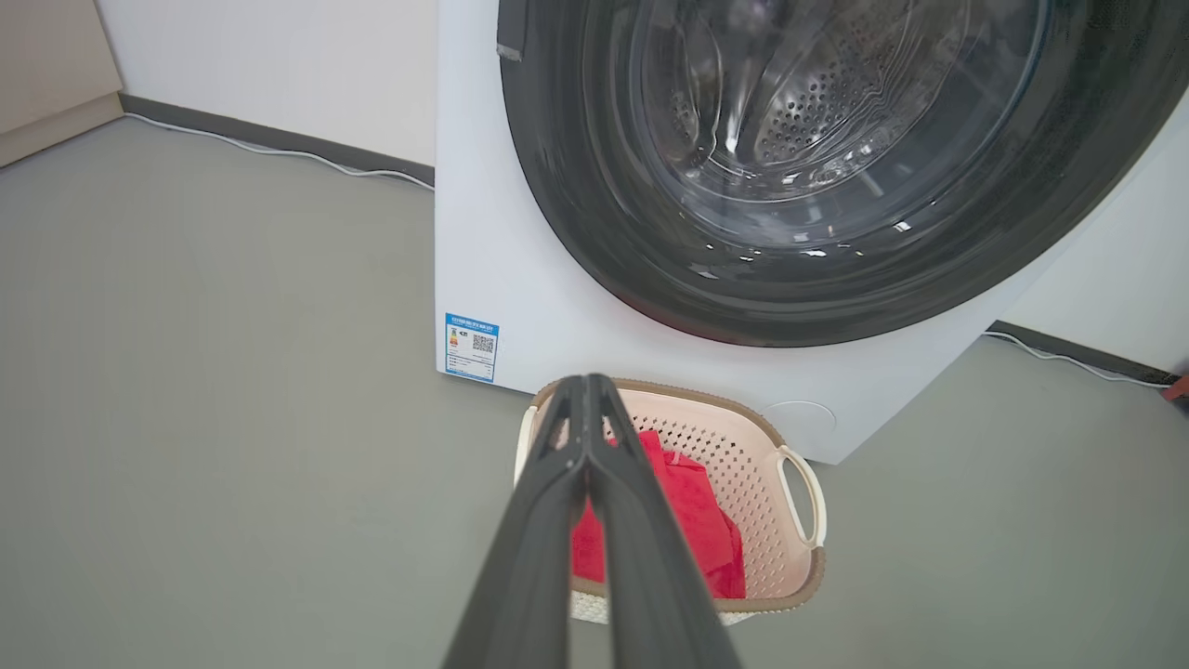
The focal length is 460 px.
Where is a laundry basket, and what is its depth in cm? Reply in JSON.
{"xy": [708, 428], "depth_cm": 59.4}
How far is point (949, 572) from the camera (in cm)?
65.4
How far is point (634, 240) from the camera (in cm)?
47.5
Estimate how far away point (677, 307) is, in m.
0.507
